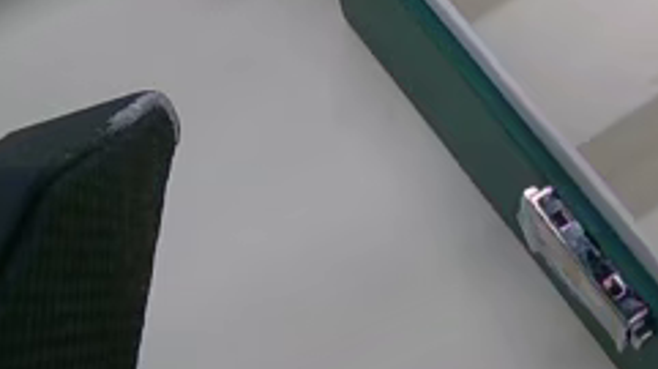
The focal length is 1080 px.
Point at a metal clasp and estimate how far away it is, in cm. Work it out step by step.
Pixel: (552, 230)
Opposite edges: (522, 198), (646, 340)
Size in pixels = √((646 − 522)² + (340 − 198)²) = 189 px
Physical size ≈ 3.7 cm
Depth = focal length × physical size / size in pixels = 1080 × 3.7 / 189 = 21.1 cm
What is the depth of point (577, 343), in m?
0.26
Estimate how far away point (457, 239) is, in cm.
27.0
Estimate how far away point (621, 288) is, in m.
0.20
